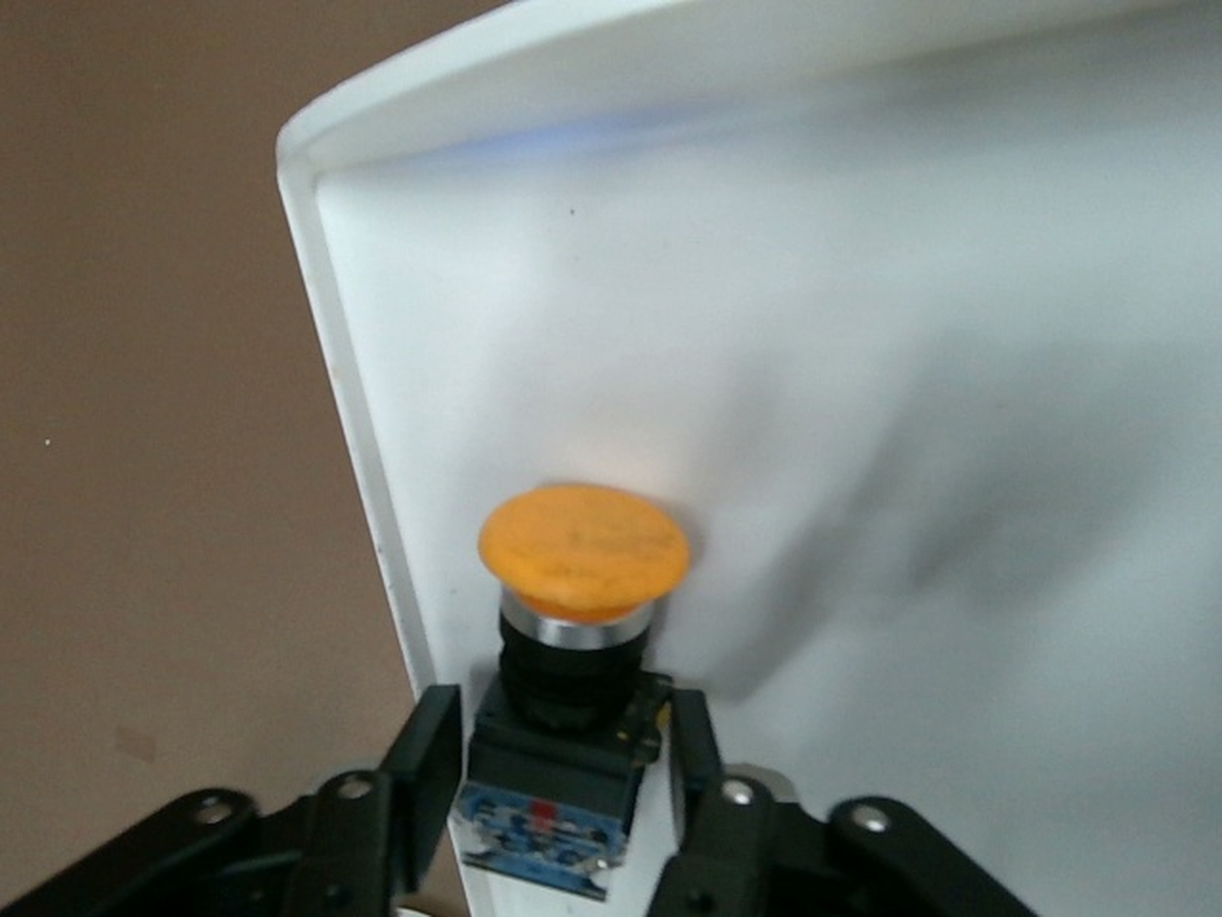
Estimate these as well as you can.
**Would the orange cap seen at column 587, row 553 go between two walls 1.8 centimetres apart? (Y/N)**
N.

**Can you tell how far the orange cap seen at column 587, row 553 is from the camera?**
Approximately 13.3 centimetres.

